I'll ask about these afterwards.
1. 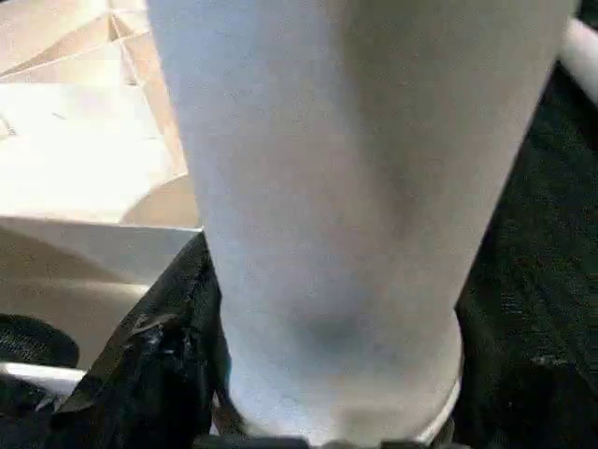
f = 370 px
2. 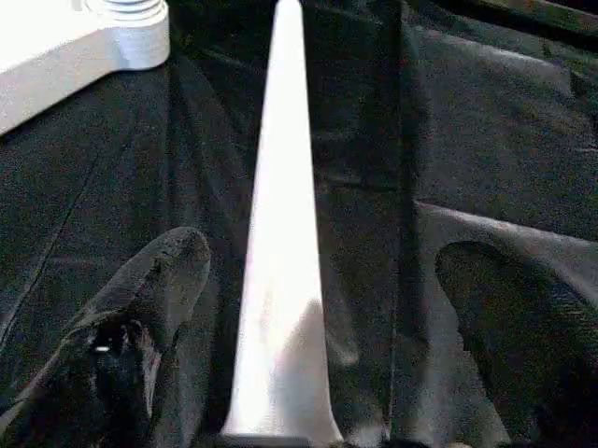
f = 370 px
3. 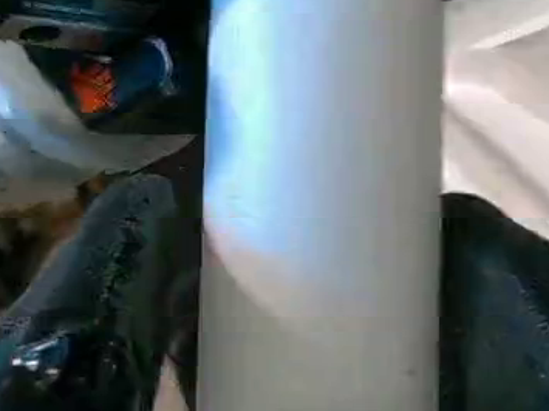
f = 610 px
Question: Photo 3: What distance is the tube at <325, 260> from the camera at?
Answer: 0.082 m

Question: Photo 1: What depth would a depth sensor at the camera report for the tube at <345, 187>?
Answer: 0.044 m

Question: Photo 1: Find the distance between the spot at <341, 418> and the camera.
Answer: 0.075 m

